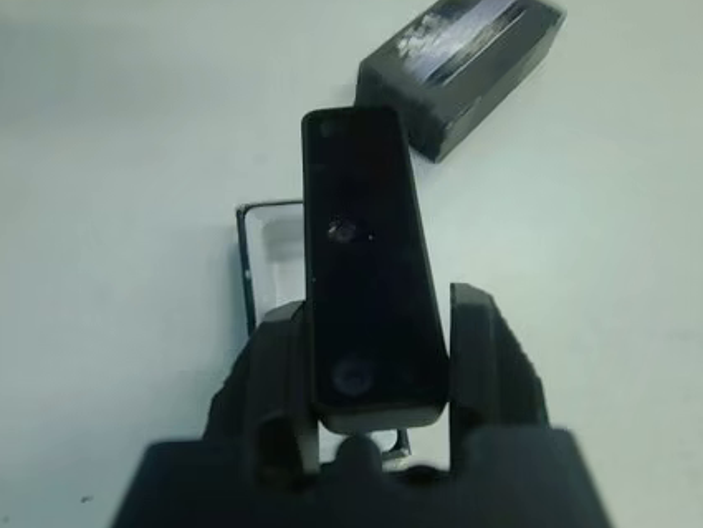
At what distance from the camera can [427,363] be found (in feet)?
0.318

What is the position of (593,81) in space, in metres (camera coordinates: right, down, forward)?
(0.138, -0.103, 0.289)

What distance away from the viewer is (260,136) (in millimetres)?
248

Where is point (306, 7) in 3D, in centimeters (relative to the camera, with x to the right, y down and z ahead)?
(-2.5, -14.3, 29.8)

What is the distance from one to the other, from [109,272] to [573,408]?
0.198 m

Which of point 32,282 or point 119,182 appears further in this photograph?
point 119,182

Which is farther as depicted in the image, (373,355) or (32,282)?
(32,282)

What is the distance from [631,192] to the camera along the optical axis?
25.1 centimetres

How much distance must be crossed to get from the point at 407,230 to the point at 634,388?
0.148m

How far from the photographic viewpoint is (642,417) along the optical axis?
192mm

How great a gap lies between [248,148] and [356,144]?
0.123 metres

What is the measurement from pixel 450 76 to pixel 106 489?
225 mm

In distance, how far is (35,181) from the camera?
0.735ft

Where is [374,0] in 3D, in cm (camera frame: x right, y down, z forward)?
(1.4, -15.2, 30.6)

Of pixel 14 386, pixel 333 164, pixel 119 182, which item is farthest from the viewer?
pixel 119 182

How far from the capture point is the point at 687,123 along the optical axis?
0.279 m

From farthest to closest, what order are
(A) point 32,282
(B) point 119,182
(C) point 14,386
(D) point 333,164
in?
(B) point 119,182, (A) point 32,282, (C) point 14,386, (D) point 333,164

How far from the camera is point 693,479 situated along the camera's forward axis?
0.181 metres

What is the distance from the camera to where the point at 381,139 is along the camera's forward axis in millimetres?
134

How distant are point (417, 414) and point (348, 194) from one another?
0.188 ft

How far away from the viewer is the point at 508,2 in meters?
0.273

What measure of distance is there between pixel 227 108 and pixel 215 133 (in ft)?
0.056

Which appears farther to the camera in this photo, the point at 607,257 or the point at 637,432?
the point at 607,257
